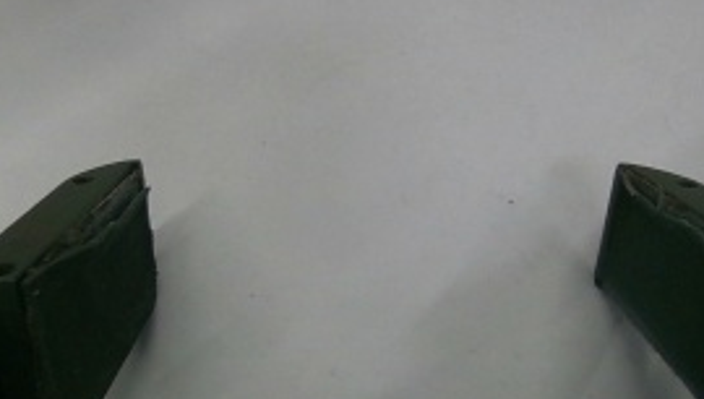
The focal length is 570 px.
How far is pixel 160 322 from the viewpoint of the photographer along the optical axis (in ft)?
0.32

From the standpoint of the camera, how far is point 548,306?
0.331 ft

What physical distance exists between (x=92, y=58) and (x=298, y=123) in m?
0.05

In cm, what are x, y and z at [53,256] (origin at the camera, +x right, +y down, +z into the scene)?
(-3.4, 0.7, 6.4)

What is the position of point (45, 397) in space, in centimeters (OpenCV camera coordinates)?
(-3.4, 2.2, 6.1)

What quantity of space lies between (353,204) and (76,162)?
0.06 meters

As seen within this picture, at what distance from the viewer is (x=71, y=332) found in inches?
2.59

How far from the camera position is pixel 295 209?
0.11m

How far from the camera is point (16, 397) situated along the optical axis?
61mm

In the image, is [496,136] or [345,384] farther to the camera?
[496,136]

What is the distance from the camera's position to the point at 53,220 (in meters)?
0.07

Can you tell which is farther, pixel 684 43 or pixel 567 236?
pixel 684 43

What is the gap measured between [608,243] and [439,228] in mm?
29

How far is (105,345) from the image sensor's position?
0.241 feet

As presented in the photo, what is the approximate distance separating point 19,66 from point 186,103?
0.125ft

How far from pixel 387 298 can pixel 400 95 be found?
44 mm

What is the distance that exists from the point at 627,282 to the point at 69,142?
105 millimetres

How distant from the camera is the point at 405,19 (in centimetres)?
12.9

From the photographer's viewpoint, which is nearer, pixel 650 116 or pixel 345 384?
pixel 345 384

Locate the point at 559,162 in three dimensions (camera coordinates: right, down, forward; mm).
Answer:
(41, -7, 114)

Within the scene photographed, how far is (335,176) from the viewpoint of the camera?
111 millimetres
